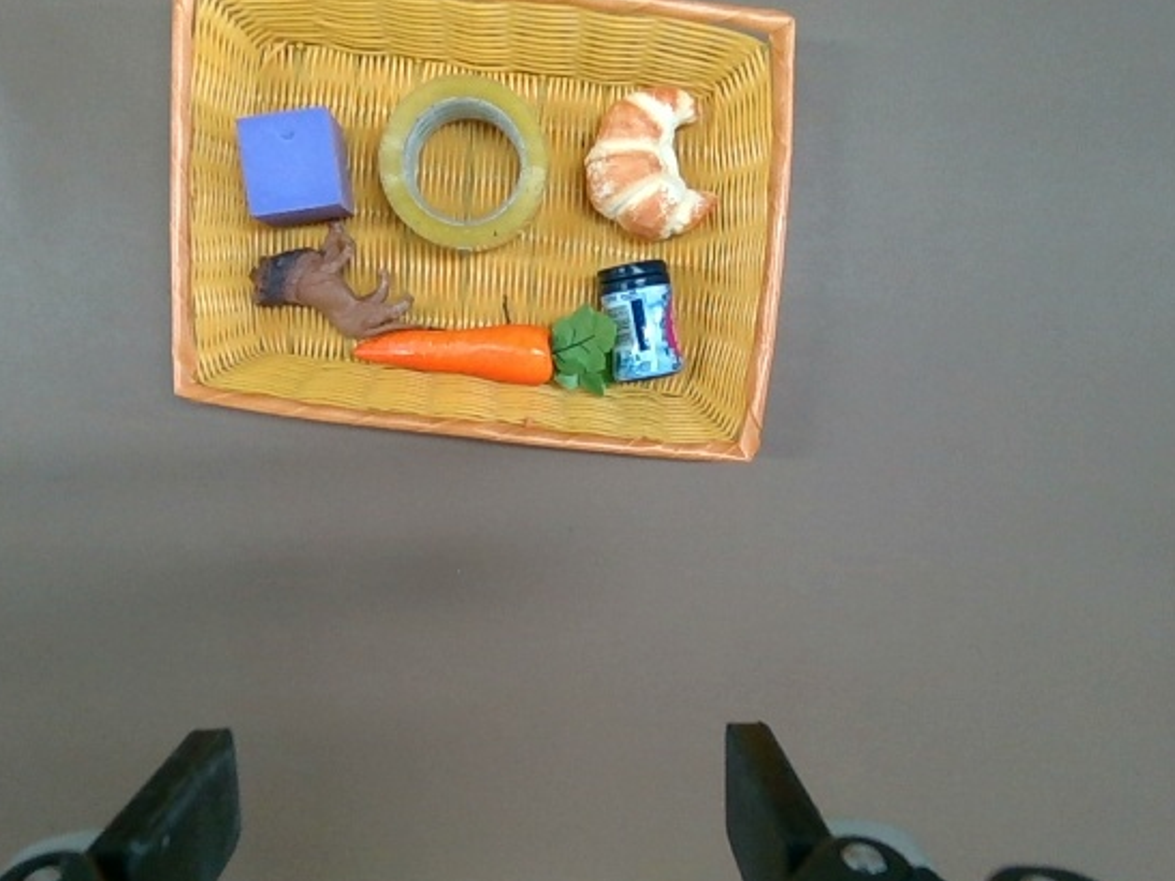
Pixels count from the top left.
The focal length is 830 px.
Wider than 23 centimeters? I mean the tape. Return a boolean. False
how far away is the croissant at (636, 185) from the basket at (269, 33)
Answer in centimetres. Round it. 27 centimeters.
